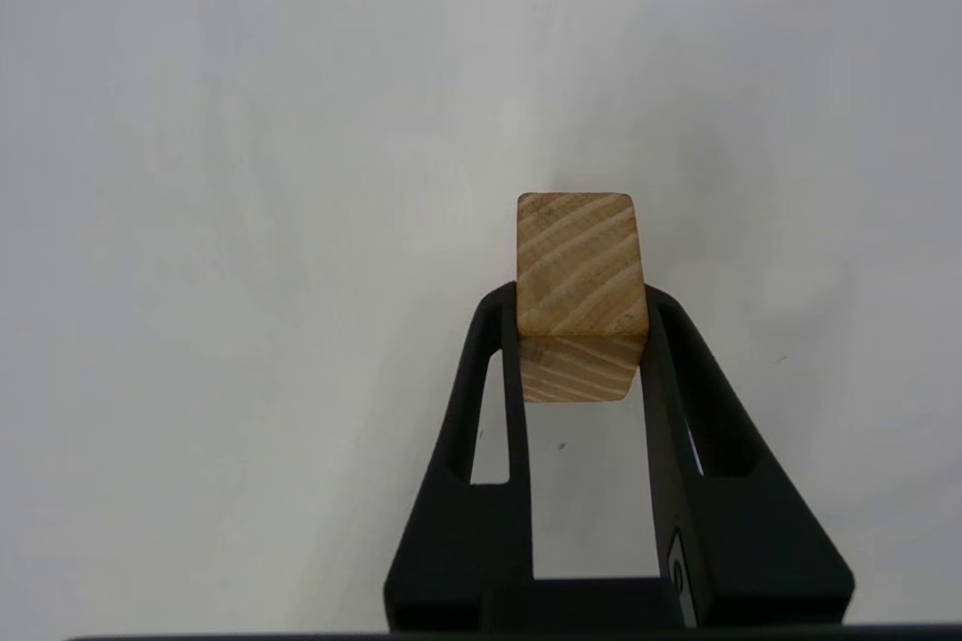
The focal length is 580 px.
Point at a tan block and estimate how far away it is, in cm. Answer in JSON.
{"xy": [581, 290], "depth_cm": 11.7}
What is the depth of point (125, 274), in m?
0.174
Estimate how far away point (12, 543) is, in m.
0.201
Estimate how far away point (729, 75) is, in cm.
15.0
